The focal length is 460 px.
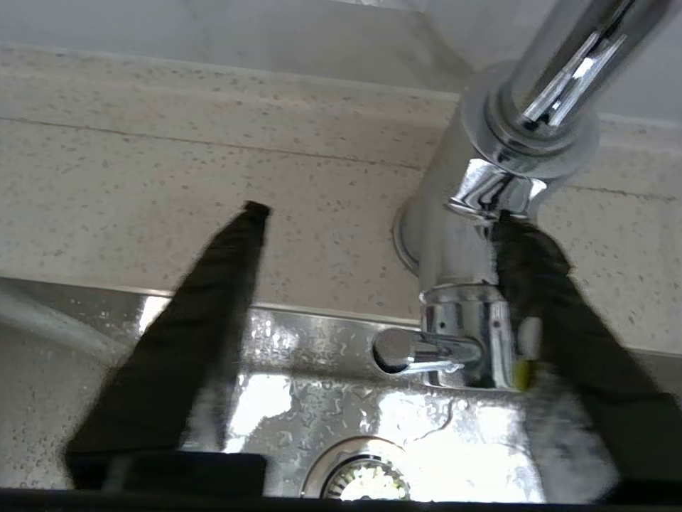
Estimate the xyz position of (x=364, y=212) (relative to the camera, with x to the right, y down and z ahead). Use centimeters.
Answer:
(1.3, -2.2, 23.8)

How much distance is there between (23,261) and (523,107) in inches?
9.22

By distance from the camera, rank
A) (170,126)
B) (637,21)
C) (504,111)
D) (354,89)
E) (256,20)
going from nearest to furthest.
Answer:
(637,21)
(504,111)
(256,20)
(354,89)
(170,126)

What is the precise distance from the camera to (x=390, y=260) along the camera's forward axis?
0.23 meters

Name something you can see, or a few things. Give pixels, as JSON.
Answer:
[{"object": "faucet", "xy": [499, 178]}]

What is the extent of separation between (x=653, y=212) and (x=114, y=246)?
27.9 cm

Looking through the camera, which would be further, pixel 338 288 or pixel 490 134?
pixel 338 288

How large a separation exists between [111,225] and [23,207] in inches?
1.87

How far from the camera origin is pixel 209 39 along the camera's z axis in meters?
0.20

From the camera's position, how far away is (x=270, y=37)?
0.20 meters

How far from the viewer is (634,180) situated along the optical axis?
0.794 feet

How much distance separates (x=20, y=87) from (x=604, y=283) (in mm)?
313

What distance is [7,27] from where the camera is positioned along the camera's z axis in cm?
21.4

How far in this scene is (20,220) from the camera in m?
0.23

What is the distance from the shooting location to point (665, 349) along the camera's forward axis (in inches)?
8.98

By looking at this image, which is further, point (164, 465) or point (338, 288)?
point (338, 288)

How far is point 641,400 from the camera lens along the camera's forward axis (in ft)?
0.24

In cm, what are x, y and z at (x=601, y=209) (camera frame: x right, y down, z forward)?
(13.6, -2.4, 24.4)
